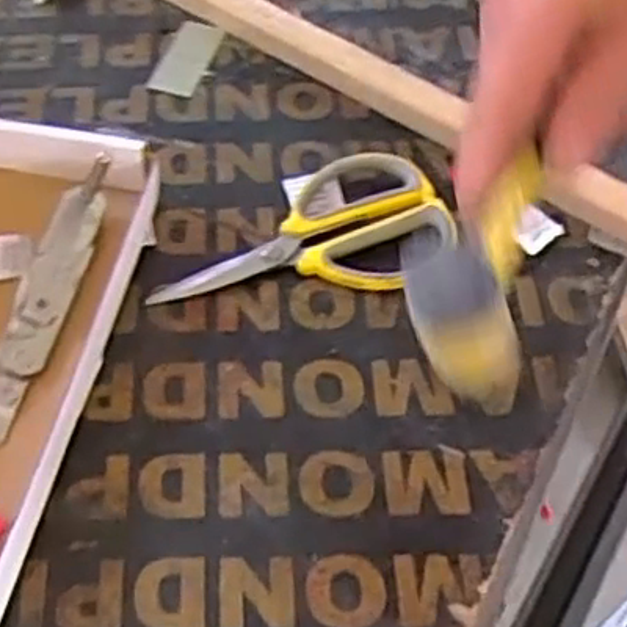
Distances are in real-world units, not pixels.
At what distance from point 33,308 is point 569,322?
0.910ft

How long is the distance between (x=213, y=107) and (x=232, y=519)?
0.917ft

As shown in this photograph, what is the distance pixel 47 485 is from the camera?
45.4 cm

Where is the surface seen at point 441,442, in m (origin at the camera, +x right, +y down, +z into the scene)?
(0.061, 0.062, 0.485)

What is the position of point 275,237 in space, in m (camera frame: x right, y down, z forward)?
(-0.022, -0.041, 0.547)

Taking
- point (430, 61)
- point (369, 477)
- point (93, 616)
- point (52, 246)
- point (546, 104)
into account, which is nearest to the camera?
point (546, 104)

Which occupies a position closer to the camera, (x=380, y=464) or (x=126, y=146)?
(x=380, y=464)

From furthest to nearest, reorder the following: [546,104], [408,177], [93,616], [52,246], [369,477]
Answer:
[408,177] → [52,246] → [369,477] → [93,616] → [546,104]

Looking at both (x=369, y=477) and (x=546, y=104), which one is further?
(x=369, y=477)

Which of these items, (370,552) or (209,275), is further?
(209,275)

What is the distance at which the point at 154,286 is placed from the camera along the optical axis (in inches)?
21.04

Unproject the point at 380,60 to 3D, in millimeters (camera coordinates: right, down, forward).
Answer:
(40, -156, 629)

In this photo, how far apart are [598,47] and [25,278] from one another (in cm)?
30.3

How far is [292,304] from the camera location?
0.537 m

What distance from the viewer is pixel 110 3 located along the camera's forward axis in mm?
681

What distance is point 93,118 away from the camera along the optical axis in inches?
24.12

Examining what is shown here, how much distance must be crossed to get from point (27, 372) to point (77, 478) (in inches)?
2.45

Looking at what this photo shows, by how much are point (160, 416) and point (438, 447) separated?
13.6 cm

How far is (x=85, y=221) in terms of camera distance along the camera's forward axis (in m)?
0.527

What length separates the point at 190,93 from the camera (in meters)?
0.636

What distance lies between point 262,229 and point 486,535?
0.692ft

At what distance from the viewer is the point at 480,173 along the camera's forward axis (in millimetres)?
350

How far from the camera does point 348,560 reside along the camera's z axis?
0.445m
